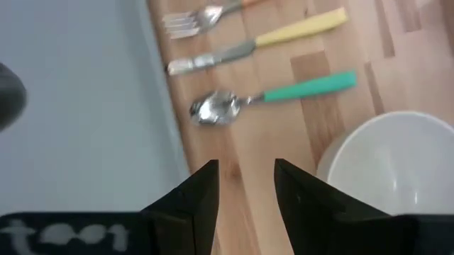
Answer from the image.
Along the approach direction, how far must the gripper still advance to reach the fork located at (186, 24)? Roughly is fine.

0.19 m

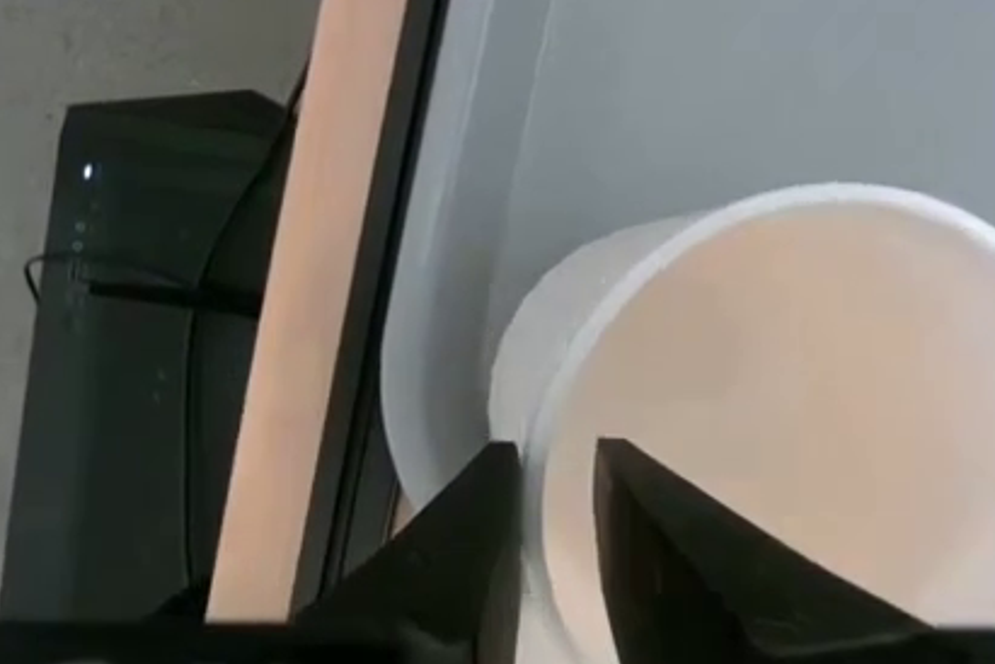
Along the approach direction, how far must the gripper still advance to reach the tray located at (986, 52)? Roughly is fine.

0.11 m

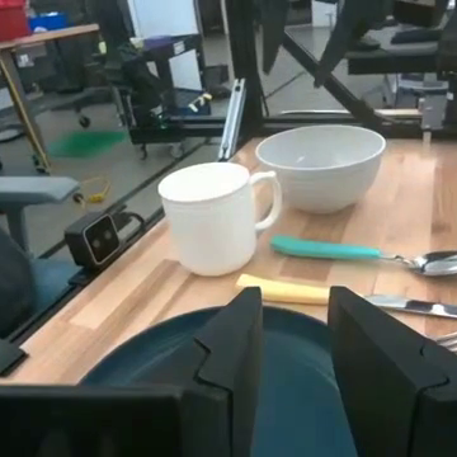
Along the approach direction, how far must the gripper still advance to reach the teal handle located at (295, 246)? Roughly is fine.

0.29 m

